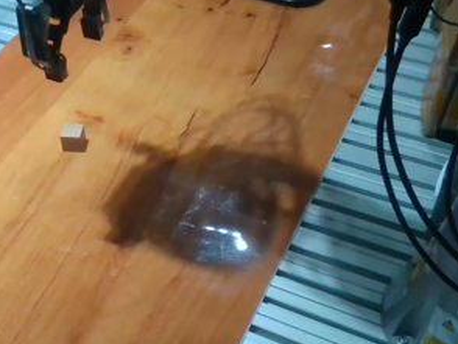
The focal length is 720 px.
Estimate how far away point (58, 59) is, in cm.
79.6
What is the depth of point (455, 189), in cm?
70.4
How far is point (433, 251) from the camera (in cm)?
71.1
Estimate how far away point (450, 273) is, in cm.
69.1
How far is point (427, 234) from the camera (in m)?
0.726
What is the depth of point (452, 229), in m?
0.691
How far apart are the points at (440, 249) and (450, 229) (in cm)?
2.3
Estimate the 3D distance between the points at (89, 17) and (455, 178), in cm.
45.0
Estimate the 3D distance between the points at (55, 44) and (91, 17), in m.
0.093
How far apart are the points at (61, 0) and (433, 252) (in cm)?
46.4
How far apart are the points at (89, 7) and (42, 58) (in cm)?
11.6
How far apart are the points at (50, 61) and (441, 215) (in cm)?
44.2
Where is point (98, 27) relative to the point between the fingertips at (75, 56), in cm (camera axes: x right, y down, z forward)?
2.7, -3.7, 0.8
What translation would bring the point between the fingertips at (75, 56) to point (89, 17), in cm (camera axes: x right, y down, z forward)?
1.6, -4.7, 0.5
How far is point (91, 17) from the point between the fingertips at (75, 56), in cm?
5.0
